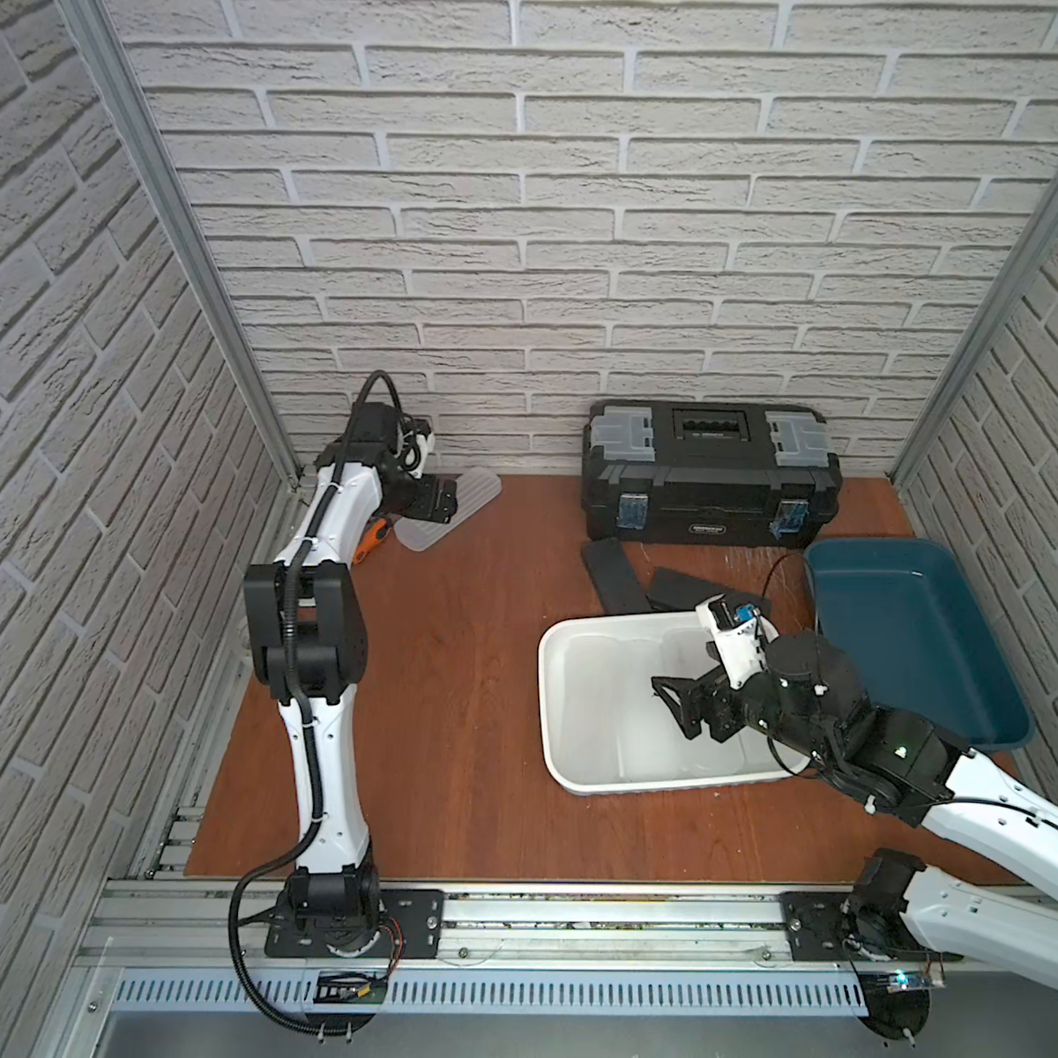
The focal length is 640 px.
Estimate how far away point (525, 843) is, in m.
0.818
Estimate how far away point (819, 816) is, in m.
0.843
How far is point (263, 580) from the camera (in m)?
0.584
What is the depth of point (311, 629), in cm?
59.2
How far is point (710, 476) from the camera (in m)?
1.000
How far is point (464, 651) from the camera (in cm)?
99.2
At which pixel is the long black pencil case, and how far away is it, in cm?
(618, 592), 104.3 cm
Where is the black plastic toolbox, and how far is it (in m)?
(670, 472), 0.994 m
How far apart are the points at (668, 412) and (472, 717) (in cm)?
58.8
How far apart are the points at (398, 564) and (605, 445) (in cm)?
41.2
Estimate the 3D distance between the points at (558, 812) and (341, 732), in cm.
34.5
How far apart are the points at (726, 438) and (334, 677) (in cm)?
71.8
